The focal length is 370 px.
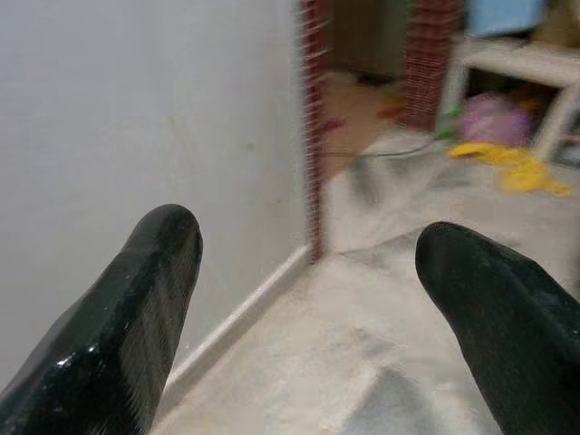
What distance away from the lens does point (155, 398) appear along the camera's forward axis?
7.4 centimetres

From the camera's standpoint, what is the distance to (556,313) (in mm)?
61

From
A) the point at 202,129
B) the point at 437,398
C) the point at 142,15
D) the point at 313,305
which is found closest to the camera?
the point at 142,15

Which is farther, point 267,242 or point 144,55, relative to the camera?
point 267,242

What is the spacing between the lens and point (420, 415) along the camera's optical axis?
784 millimetres

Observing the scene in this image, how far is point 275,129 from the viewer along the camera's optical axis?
0.79 m

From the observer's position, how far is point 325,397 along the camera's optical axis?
82.5 centimetres

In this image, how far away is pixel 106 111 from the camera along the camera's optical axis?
0.49m

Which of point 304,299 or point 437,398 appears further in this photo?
point 304,299

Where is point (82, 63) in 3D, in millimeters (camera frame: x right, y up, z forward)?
(-254, 186, 447)

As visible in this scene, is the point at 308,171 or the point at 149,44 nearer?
the point at 149,44

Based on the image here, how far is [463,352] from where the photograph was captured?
0.09m

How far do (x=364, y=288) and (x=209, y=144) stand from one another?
1.988 feet

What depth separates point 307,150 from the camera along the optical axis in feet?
2.84

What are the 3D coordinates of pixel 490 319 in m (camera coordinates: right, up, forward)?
(0.040, -0.020, 0.073)

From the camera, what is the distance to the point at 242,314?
35.94 inches

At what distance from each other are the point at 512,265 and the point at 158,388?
0.07 meters

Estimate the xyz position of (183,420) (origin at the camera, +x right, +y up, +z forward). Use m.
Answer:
(-0.239, -0.451, 0.817)

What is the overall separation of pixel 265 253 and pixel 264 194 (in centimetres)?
16.5

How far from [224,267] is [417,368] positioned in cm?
50.2

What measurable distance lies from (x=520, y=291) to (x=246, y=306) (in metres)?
0.89

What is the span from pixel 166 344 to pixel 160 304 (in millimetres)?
11

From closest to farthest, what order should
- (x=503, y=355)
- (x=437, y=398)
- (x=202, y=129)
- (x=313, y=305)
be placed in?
(x=503, y=355)
(x=202, y=129)
(x=437, y=398)
(x=313, y=305)
